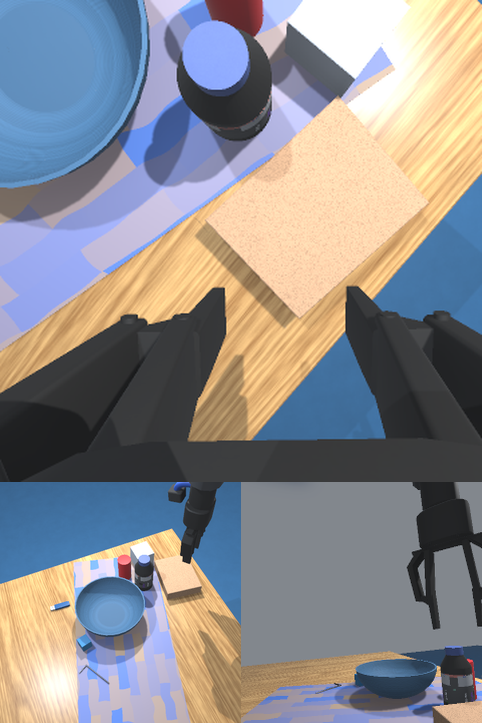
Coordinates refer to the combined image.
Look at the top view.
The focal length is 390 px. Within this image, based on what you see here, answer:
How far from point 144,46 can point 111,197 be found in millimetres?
114

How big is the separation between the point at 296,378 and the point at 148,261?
0.151 metres

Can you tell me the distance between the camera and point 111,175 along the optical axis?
0.983ft

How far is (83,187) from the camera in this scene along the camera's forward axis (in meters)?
0.303

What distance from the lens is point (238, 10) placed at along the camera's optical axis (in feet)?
0.751

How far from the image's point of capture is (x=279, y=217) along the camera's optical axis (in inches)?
10.40

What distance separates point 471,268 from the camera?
3.174ft

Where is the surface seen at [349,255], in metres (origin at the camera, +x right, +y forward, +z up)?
(0.077, 0.263, -0.010)

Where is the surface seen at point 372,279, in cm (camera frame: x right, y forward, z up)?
(10.5, 29.5, -3.0)

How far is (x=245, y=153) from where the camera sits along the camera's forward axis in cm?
28.9

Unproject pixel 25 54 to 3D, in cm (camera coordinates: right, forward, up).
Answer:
(-14.7, 28.9, 13.0)

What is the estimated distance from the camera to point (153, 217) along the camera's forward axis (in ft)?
0.988

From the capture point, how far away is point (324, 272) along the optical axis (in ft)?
0.874

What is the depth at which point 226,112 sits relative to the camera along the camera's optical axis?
20.6 centimetres
